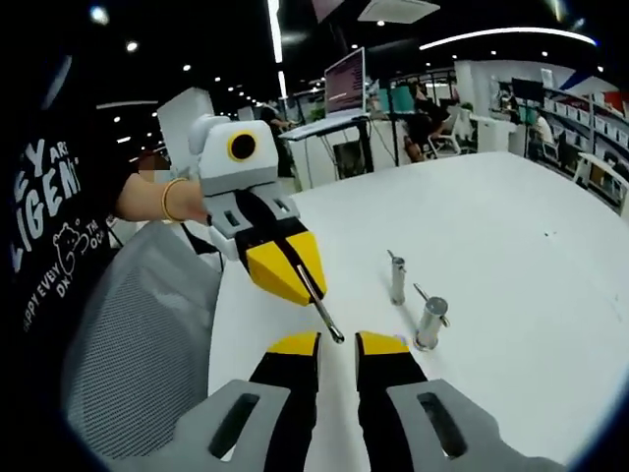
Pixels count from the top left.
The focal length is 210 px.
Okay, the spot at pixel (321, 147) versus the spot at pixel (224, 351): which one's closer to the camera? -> spot at pixel (224, 351)
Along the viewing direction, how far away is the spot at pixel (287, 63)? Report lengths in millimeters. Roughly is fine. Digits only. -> 3358
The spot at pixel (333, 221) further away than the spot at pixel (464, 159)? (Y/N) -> N.
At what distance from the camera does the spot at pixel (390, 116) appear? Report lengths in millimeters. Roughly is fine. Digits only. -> 1520
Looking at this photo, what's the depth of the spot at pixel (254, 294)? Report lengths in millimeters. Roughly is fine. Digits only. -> 288
